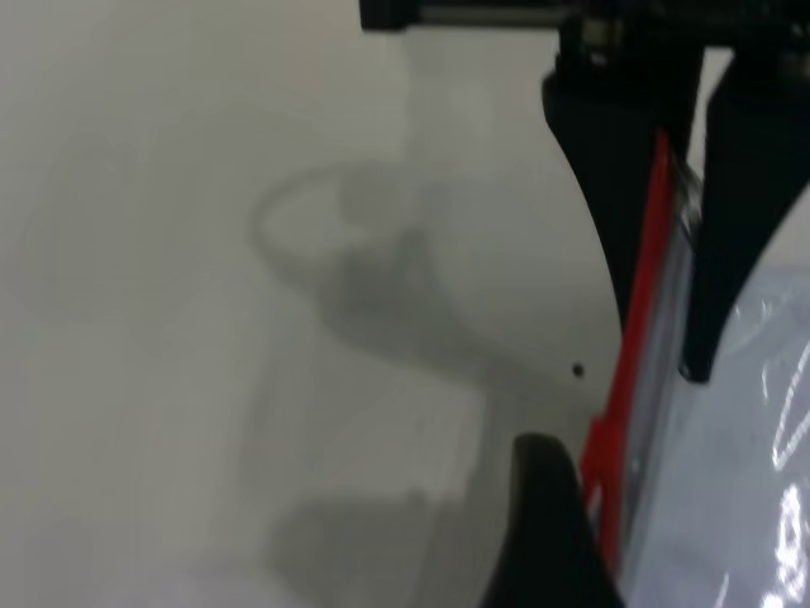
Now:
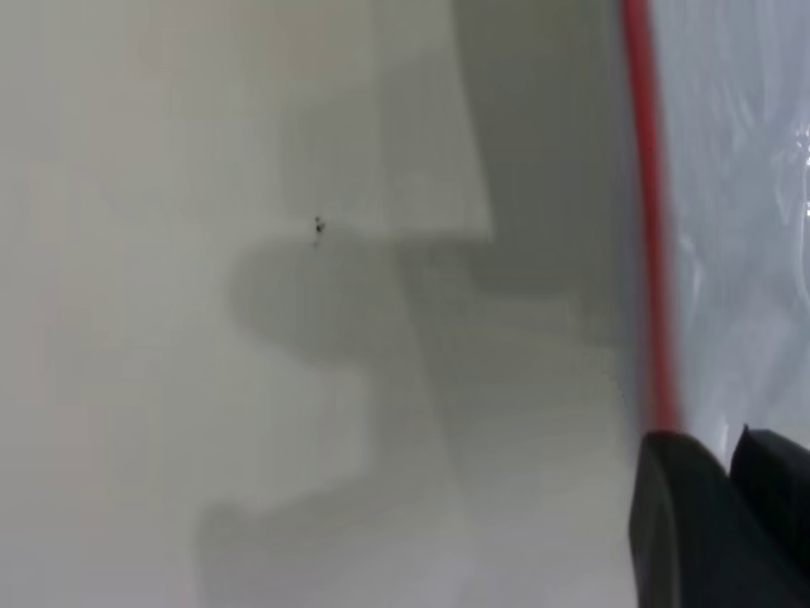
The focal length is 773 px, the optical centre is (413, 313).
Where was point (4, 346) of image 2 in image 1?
out of view
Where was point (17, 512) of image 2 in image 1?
out of view
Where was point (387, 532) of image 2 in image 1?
out of view
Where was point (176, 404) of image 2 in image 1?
out of view
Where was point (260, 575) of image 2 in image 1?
out of view
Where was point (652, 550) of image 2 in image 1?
on the gripper
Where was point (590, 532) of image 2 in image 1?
out of view
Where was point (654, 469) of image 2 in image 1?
on the gripper
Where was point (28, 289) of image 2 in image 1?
out of view
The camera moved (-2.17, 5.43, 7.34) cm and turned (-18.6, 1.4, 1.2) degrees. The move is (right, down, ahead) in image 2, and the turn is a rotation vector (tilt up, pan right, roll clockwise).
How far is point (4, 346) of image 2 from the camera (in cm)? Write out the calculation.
In image 1: out of view, so can't triangulate
Depth by eye ≈ 19.5 cm
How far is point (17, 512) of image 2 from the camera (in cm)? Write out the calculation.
In image 1: out of view, so can't triangulate
Depth by eye ≈ 19.6 cm
